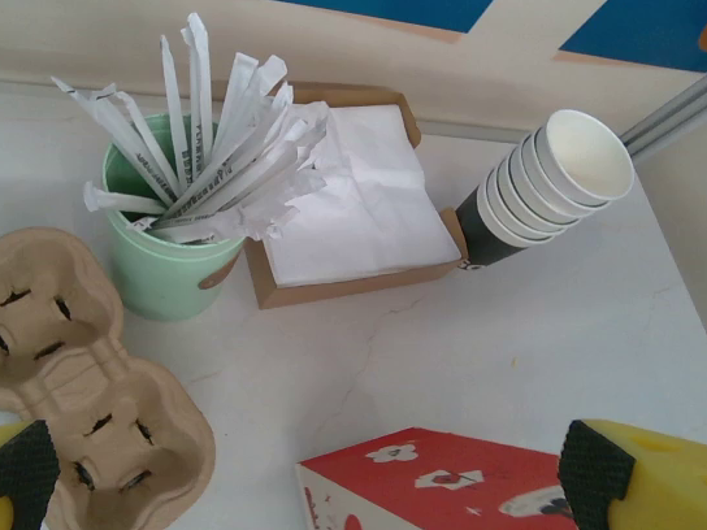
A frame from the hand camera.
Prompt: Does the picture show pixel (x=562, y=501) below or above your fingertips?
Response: below

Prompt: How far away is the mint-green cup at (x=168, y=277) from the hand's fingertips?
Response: 0.274 metres

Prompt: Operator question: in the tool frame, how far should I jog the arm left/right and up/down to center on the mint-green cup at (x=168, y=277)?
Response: left by 0.091 metres, down by 0.093 metres

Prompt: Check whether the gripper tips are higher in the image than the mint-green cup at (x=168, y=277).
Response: no

